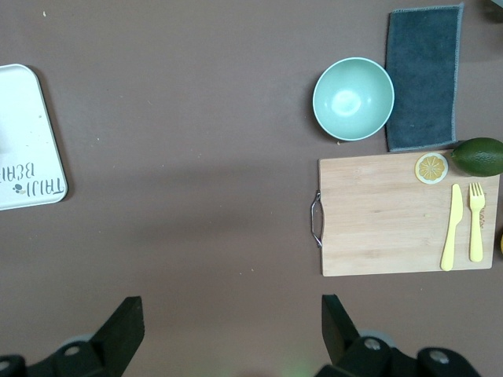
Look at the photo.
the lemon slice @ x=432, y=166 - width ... 5.9 cm
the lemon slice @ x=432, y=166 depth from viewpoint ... 55.4 cm
